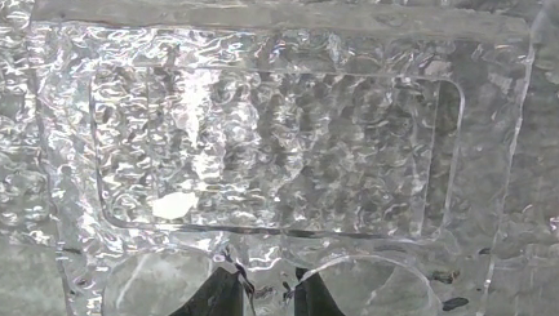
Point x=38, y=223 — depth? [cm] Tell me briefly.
Relative to the camera, point x=38, y=223 sits at a depth of 22.6 centimeters.
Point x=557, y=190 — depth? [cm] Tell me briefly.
Relative to the camera, point x=557, y=190 sits at a depth of 20.6 centimeters.
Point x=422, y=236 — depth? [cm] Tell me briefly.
Relative to the camera, point x=422, y=236 sits at a depth of 21.7 centimeters.
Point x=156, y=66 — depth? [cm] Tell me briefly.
Relative to the camera, point x=156, y=66 sits at a depth of 20.1 centimeters.
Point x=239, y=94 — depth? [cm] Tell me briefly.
Relative to the camera, point x=239, y=94 sits at a depth of 20.2 centimeters.
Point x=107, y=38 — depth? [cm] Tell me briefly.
Relative to the camera, point x=107, y=38 sits at a depth of 19.9 centimeters.
